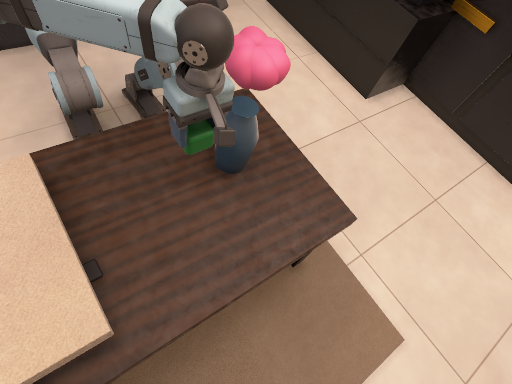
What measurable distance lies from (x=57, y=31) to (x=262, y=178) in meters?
0.667

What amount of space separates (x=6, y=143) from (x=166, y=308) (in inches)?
44.13

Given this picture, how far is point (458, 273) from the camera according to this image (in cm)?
150.2

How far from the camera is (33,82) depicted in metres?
1.539

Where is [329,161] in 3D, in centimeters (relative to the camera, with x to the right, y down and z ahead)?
(38.2, -15.8, 169.0)

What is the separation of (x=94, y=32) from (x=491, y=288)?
1806mm

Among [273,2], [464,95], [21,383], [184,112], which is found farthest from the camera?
[273,2]

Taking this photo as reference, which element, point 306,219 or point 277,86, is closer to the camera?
point 306,219

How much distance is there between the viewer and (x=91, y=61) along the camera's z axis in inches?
66.55

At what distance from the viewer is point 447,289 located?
1445mm

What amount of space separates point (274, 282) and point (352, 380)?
43.0cm

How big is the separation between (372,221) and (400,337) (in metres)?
0.511

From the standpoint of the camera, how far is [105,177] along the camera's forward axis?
0.890 meters

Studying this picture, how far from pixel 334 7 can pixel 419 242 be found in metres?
1.437

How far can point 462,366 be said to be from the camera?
127.8 centimetres

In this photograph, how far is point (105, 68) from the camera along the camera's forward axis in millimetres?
1686

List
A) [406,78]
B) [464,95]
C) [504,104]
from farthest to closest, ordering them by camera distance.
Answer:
[406,78] → [464,95] → [504,104]

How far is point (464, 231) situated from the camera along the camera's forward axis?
1.643 meters

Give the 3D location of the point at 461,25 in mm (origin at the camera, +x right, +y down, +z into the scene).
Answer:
(1127, -913, 1785)

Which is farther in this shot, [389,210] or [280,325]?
[389,210]

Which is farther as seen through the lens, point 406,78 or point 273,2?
point 273,2

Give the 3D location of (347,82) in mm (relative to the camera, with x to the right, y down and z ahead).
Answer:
(585, -700, 2081)

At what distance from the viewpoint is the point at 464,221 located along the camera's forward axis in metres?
1.679
